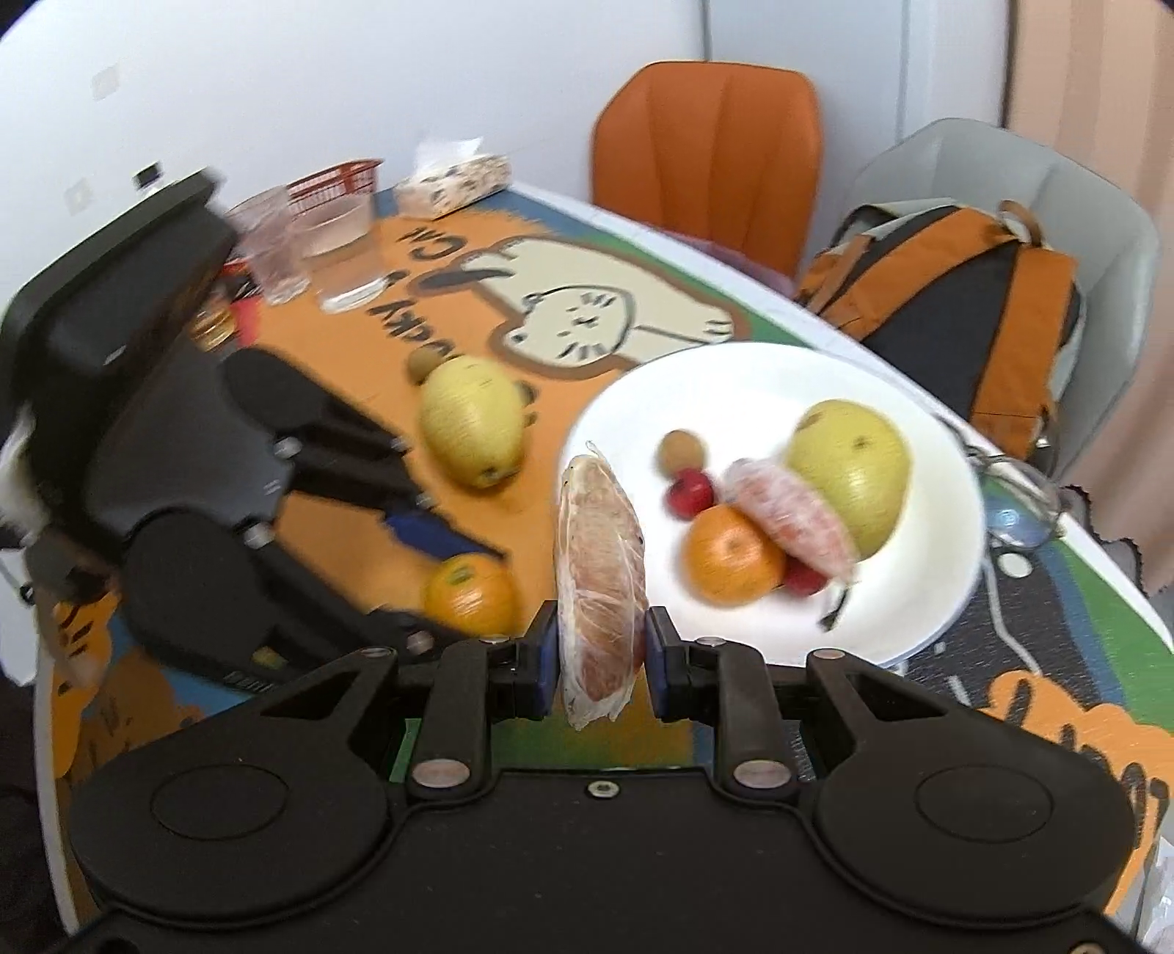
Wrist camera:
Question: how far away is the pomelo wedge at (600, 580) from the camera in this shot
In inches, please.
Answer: Depth: 5.3 in.

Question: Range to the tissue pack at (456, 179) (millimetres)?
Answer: Somewhere near 631 mm.

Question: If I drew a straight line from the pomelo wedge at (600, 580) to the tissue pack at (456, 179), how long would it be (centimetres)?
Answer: roughly 68.5 cm

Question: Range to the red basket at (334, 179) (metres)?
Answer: The depth is 0.642 m.

